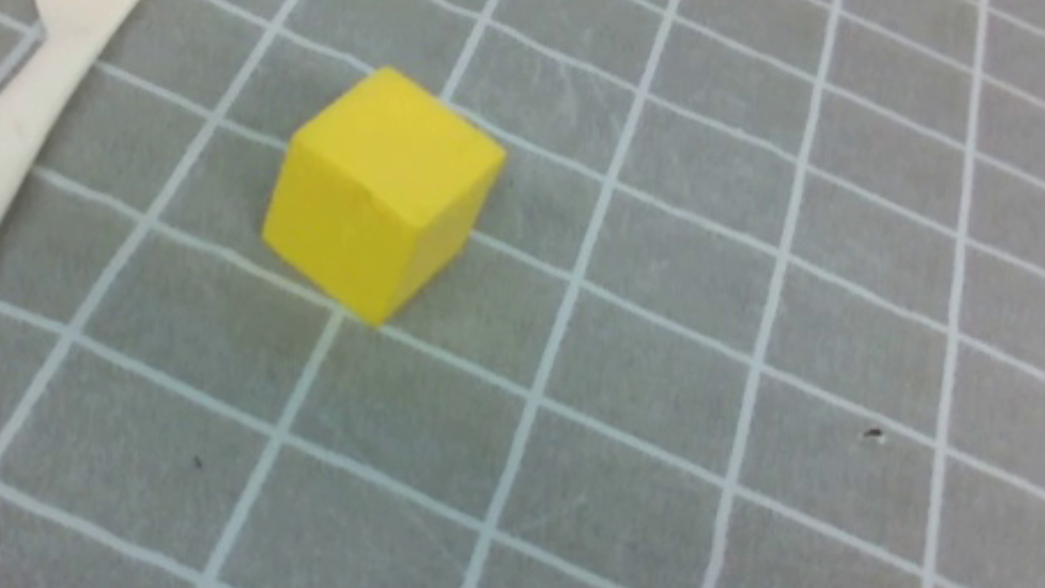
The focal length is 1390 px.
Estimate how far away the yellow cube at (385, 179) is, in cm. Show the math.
Actual span ≈ 4.8 cm
Opposite edges: (313, 280), (441, 103)
Span in pixels = √((441 − 313)² + (280 − 103)²) = 218 px
Distance = focal length × actual span ÷ span in pixels = 1390 × 4.8 ÷ 218 = 30.6 cm
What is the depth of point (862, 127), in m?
0.405
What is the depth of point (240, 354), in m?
0.302
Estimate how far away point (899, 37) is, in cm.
43.5
